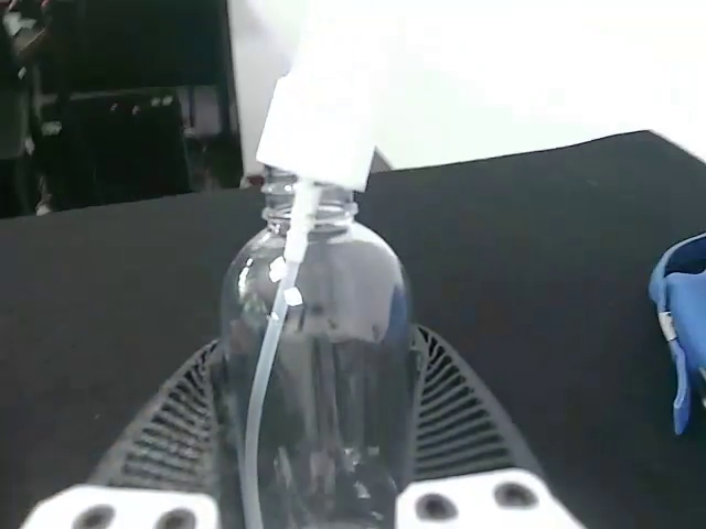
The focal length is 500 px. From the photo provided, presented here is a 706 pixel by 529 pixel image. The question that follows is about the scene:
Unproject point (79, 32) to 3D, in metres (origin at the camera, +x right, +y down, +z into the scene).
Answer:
(-0.683, -0.581, 1.282)

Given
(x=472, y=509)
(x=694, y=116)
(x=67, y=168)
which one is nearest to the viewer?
(x=472, y=509)

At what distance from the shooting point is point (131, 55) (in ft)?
4.551

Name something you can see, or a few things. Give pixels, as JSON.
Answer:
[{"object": "clear bottle", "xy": [314, 364]}]

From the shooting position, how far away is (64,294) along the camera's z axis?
0.888ft

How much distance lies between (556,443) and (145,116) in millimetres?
1429

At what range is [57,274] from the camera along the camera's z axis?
0.929ft

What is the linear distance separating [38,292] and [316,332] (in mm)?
232

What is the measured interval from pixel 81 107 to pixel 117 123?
96mm

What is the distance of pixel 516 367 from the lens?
23.5cm

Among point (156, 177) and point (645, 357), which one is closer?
point (645, 357)

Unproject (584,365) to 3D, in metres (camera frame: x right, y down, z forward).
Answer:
(0.112, 0.050, 0.236)

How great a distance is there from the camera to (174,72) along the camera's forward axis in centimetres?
147.6

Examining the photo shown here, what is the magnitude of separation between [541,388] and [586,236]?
133 millimetres

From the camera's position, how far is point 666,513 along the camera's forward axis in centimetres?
18.3

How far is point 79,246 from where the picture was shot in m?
0.305

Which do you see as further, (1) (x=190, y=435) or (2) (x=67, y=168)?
(2) (x=67, y=168)

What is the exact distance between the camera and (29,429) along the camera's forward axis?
20.7cm
